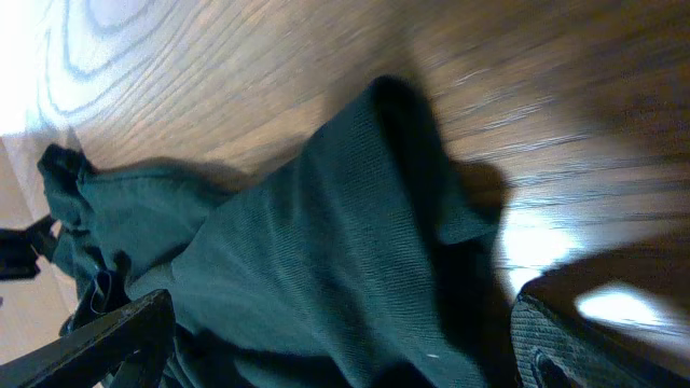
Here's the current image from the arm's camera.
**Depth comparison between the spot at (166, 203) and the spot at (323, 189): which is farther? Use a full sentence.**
In terms of distance to the camera, between the spot at (166, 203) and the spot at (323, 189) the larger belongs to the spot at (166, 203).

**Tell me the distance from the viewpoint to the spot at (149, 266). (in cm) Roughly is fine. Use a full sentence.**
The estimated depth of the spot at (149, 266) from the camera is 29cm.

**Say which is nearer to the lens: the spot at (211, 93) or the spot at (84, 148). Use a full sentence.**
Between the spot at (211, 93) and the spot at (84, 148), the one closer to the camera is the spot at (211, 93).

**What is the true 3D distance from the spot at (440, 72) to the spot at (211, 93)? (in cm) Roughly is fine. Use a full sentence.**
The distance from the spot at (440, 72) to the spot at (211, 93) is 12cm.

